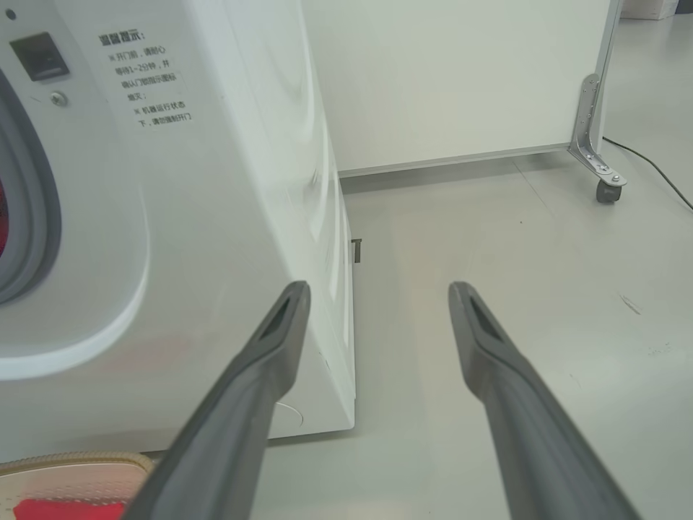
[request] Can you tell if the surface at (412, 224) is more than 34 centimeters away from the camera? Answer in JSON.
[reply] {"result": true}
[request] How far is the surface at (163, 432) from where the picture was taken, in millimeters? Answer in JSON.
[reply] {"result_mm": 394}
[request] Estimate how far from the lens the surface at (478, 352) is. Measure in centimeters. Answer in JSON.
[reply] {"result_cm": 7.8}
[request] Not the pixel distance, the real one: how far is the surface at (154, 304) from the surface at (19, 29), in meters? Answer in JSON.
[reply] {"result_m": 0.172}
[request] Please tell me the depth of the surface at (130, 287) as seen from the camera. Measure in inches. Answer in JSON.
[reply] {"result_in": 10.6}
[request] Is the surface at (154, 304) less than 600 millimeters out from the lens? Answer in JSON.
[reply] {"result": true}
